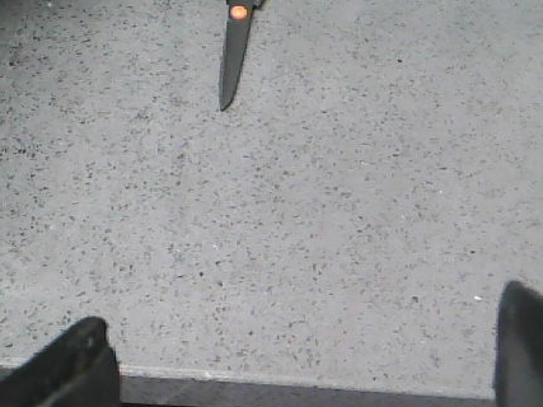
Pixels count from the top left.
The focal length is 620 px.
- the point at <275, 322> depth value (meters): 0.290
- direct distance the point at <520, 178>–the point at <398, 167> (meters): 0.072
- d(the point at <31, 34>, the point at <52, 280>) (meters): 0.165
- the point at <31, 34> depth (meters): 0.376
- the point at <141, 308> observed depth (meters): 0.287
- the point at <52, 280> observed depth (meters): 0.290
